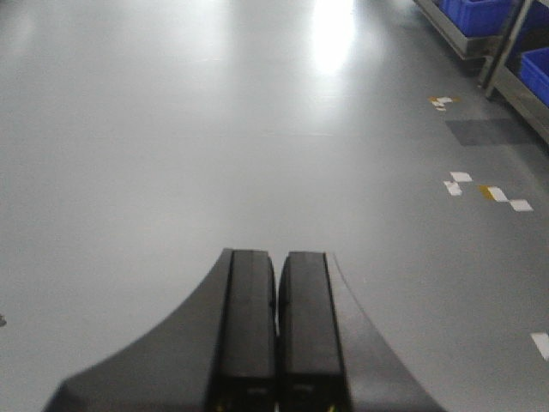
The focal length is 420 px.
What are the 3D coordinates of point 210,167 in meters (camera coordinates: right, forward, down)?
(-0.208, 1.631, -0.075)

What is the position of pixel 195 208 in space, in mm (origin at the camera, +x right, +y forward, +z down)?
(-239, 1458, 72)

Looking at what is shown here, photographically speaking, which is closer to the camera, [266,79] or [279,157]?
[279,157]

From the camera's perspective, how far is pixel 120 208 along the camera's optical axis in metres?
1.45

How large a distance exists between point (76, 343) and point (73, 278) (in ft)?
0.69

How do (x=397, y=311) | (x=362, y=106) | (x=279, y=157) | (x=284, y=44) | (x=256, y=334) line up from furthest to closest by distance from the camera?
(x=284, y=44) → (x=362, y=106) → (x=279, y=157) → (x=397, y=311) → (x=256, y=334)

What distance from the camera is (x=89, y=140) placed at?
1.75 meters

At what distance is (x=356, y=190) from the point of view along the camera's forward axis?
5.095 ft

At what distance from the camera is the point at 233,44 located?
99.96 inches

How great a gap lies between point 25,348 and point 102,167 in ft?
2.39

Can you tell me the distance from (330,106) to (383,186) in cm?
59.3

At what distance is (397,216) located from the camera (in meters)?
1.46

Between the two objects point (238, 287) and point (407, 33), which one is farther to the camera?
point (407, 33)

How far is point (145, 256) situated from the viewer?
1295mm

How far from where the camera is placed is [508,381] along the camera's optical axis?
1034 mm

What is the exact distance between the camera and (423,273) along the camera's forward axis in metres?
1.27

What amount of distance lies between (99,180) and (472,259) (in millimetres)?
1297

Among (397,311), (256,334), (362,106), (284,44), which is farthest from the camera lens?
(284,44)

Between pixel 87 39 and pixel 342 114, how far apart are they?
61.49 inches

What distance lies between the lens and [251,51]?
2468 millimetres

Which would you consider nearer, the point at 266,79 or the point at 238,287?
the point at 238,287

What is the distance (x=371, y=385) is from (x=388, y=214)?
1449 millimetres

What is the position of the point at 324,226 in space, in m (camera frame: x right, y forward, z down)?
(0.200, 1.410, 0.130)
